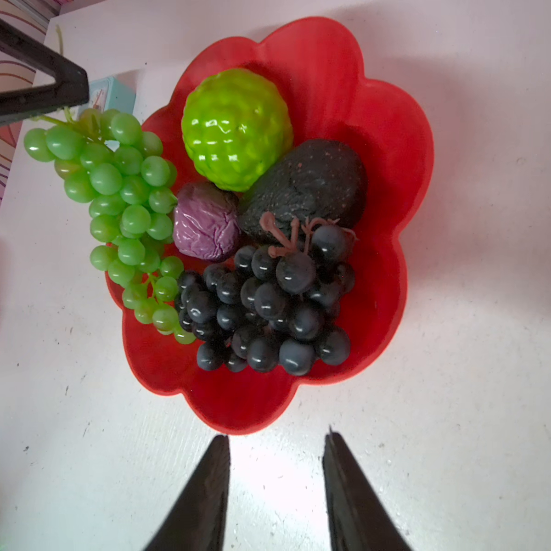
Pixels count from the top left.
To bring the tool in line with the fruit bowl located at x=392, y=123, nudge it right.
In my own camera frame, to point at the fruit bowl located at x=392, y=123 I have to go up.
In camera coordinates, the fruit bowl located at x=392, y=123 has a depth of seven inches.
